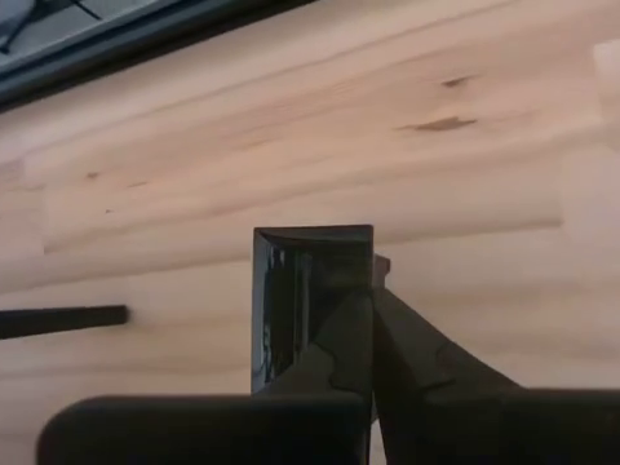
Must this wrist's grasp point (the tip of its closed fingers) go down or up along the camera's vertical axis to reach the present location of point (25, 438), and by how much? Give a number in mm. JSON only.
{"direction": "down", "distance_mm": 108}

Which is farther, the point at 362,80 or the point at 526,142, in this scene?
the point at 362,80

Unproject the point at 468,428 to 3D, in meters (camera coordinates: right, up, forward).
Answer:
(0.019, -0.023, 0.048)

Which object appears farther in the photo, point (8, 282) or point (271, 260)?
point (8, 282)

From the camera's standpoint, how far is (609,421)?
0.109ft

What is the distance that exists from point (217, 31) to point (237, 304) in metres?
0.154

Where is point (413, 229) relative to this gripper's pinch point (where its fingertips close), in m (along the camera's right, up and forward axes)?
(0.031, 0.021, 0.077)

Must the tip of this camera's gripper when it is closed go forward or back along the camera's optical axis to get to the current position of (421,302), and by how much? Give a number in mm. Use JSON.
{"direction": "forward", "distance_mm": 72}

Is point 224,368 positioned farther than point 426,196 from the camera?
Yes

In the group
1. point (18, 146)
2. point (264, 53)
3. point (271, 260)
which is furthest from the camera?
point (18, 146)

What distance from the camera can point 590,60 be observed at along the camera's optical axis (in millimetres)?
163

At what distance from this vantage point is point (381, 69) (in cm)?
19.9

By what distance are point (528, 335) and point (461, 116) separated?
3.79 inches

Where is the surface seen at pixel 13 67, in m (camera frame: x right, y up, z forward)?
(-0.198, 0.111, 0.289)

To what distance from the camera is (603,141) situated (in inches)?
6.23

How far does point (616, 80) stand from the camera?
158mm

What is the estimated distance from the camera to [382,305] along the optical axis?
0.302 ft

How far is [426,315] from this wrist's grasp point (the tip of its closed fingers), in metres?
0.081

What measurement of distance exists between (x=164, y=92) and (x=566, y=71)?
0.212 metres

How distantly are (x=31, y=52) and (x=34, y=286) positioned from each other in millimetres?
156

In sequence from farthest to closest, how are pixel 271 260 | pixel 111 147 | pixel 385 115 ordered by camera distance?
pixel 111 147 → pixel 385 115 → pixel 271 260

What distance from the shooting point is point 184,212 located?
9.39 inches

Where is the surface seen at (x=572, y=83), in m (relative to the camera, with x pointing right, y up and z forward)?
(0.107, 0.061, 0.165)

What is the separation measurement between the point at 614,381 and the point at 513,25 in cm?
15.0

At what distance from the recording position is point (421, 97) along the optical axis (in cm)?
19.0

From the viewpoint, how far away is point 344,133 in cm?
20.4
